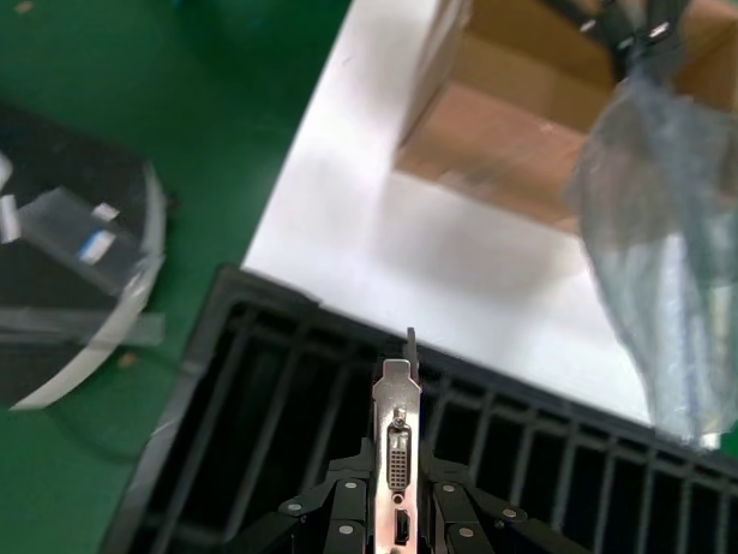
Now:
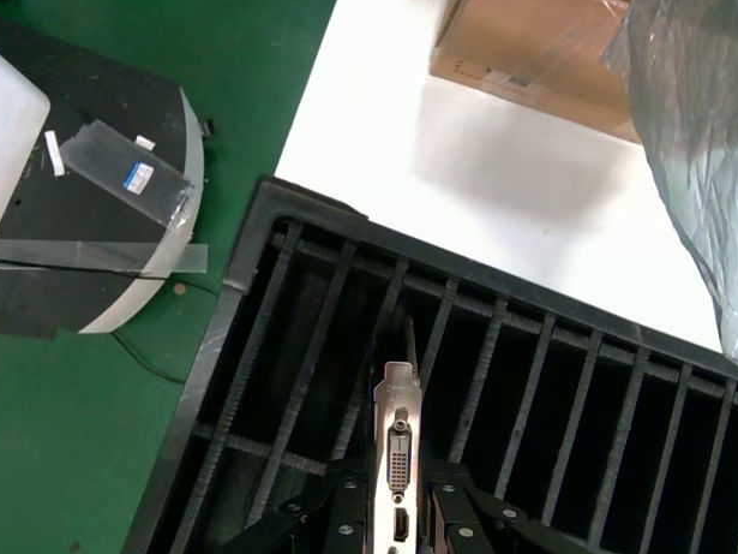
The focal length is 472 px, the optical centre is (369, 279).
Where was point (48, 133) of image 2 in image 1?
[6, 198]
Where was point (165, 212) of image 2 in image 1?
[119, 282]
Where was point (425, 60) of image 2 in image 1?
[388, 158]
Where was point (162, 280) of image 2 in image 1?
[110, 351]
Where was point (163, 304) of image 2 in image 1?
[108, 376]
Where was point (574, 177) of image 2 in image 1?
[521, 265]
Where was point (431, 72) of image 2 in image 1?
[394, 169]
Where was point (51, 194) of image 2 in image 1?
[0, 259]
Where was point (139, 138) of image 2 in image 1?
[102, 206]
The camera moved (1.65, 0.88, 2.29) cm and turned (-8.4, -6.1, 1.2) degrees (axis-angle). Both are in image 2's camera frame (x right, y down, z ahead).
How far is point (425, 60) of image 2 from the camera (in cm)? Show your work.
Match in image 1: (388, 158)
Lens distortion: small
With the camera's turn undone = (388, 158) rotated by (8.4, 6.1, -1.2) degrees = (438, 78)
Shift in y = 78 - 60 = 18 px
Pixels from centre = 78 - 279 = -201 px
Depth = (focal length * move down - pixels from centre * move ahead) / shift = (472 * 0.88 - (-201) * 2.29) / 18 = (415.36 - (-460.29)) / 18 = 875.65 / 18 = 48.6 cm
